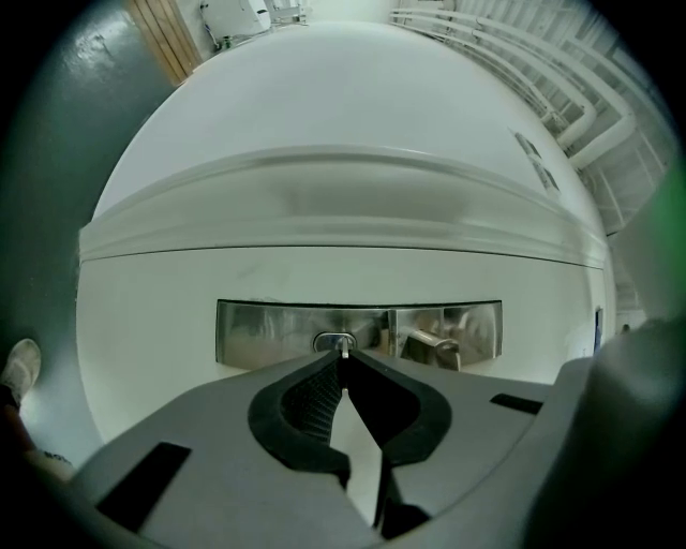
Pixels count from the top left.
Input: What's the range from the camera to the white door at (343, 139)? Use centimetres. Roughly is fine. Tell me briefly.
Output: 16 centimeters.
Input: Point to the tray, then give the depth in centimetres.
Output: No tray in view, so I can't say.
